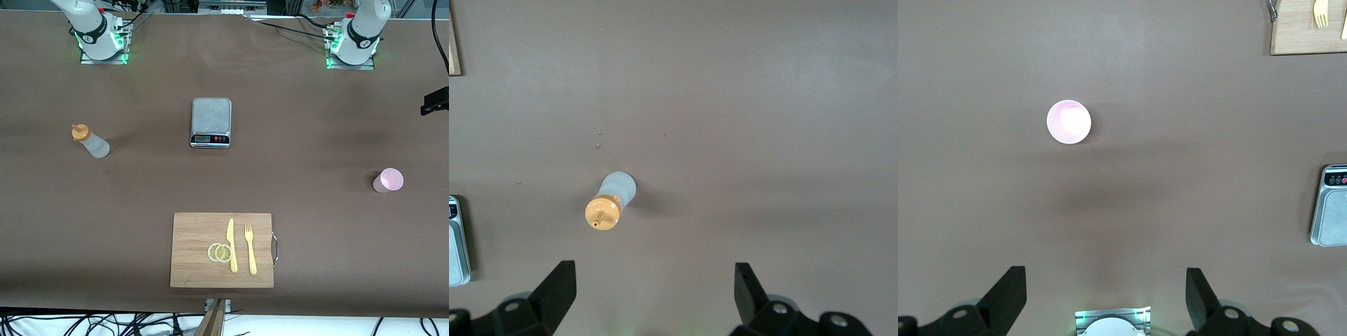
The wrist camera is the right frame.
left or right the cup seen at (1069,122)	left
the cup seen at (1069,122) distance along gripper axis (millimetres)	375
